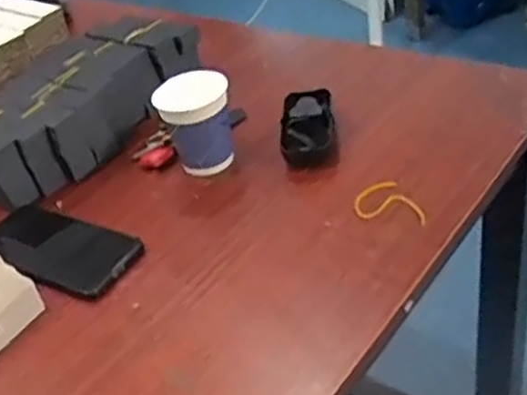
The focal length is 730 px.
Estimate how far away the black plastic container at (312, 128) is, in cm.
75.9
